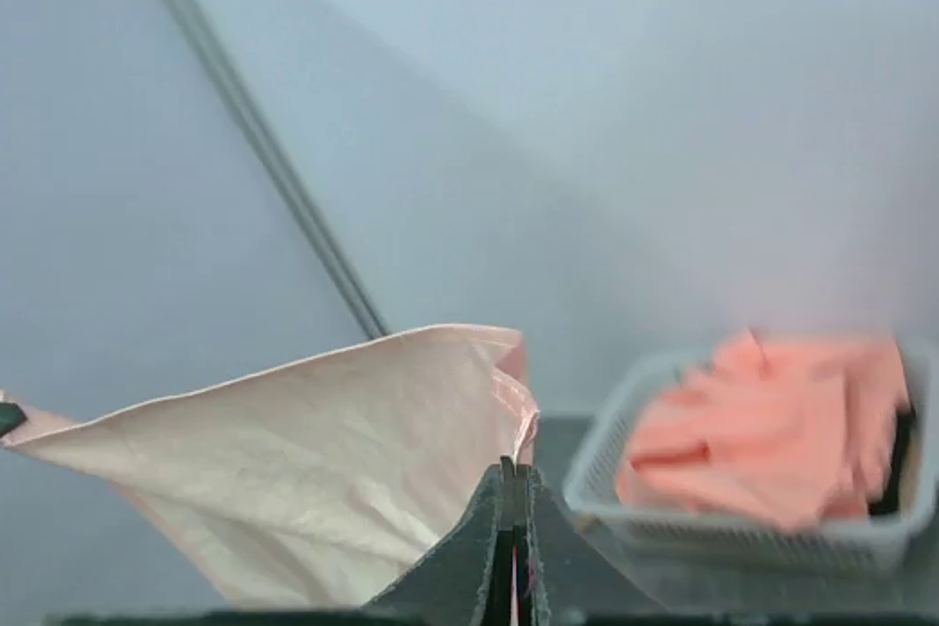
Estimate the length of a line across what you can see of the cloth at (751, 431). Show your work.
True size ≈ 25.7 cm
Opposite edges: (635, 429), (892, 435)
Apparent size = √((892 − 635)² + (435 − 429)²) = 257 px
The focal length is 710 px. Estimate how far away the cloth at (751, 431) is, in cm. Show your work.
Depth = focal length × true size / apparent size = 710 × 25.7 / 257 = 71.0 cm
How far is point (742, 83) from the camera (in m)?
0.652
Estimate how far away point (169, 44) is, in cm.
89.5
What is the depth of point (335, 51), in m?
0.856
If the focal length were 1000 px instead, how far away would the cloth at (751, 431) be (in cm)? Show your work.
Depth = focal length × true size / apparent size = 1000 × 25.7 / 257 = 100.0 cm
